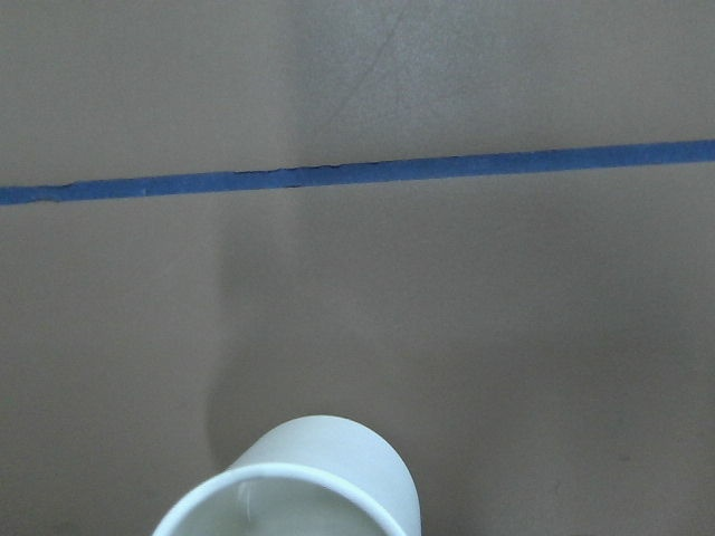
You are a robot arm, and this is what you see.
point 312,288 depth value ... 253 mm
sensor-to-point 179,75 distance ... 264 mm
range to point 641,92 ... 241 mm
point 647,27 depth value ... 242 mm
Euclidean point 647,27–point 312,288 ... 201 mm
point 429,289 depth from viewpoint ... 247 mm
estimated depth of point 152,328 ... 260 mm
